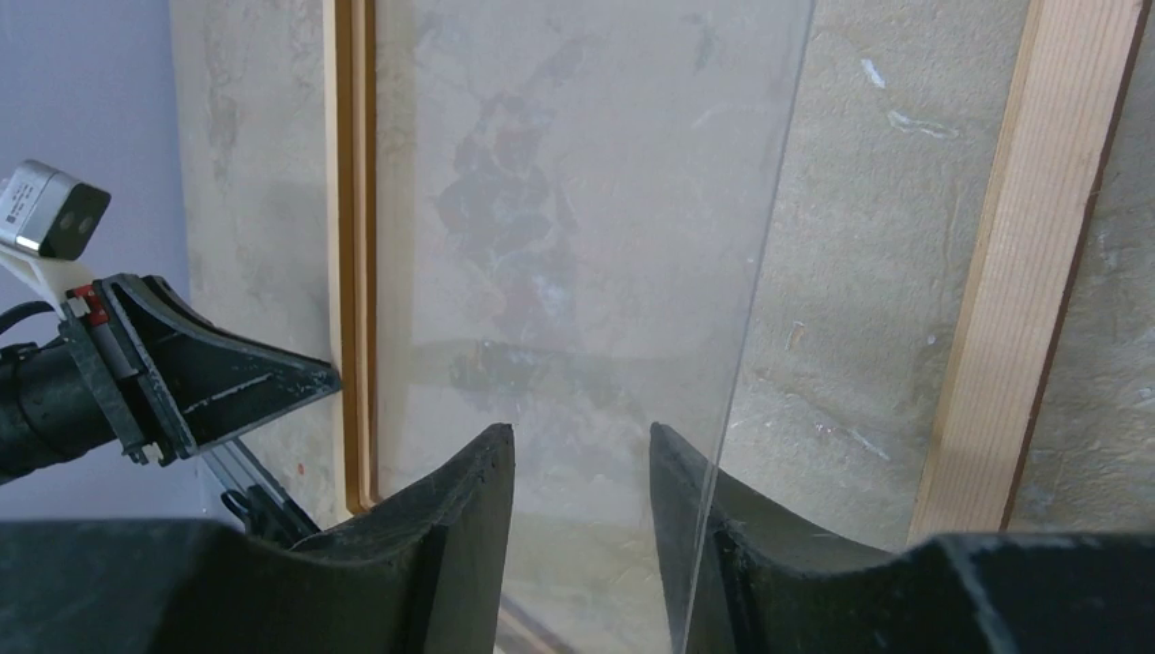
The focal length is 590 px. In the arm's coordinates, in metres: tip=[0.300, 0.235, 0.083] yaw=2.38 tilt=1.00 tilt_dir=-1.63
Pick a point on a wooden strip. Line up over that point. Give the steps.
Wooden strip: pixel (1076, 51)
Spot straight below the gripper: (721, 399)
Offset right in the picture ≈ 0.086 m
Offset up in the picture ≈ 0.088 m
Picture right, in the arm's axes = (cos(yaw), sin(yaw)) = (cos(2.38), sin(2.38)) = (-0.724, 0.690)
Picture up, in the arm's axes = (-sin(yaw), cos(yaw)) = (-0.690, -0.724)
Move = offset right · picture right + offset up · picture up = 0.086 · (-0.724, 0.690) + 0.088 · (-0.690, -0.724) = (-0.123, -0.004) m
New position = tip + move = (0.300, 0.235) + (-0.123, -0.004) = (0.177, 0.231) m
Distance to move = √((-0.123)² + (-0.004)²) = 0.123 m
Lined up before moving (within 0.02 m)? 0.123 ≥ 0.02, so no
